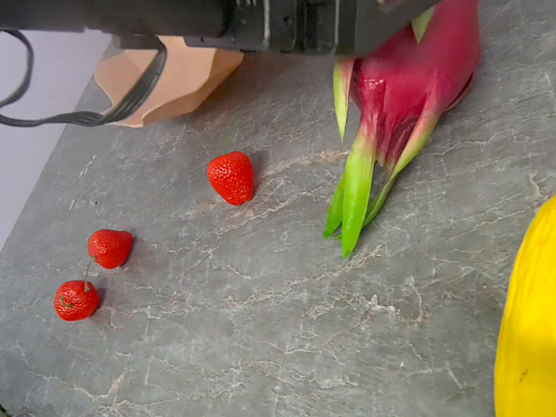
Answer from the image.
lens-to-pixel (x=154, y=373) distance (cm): 35.1
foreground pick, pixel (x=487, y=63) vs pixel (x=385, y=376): pixel (x=385, y=376)
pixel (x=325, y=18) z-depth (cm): 18.4
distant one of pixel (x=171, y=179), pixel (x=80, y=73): pixel (x=80, y=73)
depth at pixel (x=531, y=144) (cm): 23.6
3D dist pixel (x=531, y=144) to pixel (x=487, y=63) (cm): 7.2
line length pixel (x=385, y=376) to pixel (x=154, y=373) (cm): 20.7
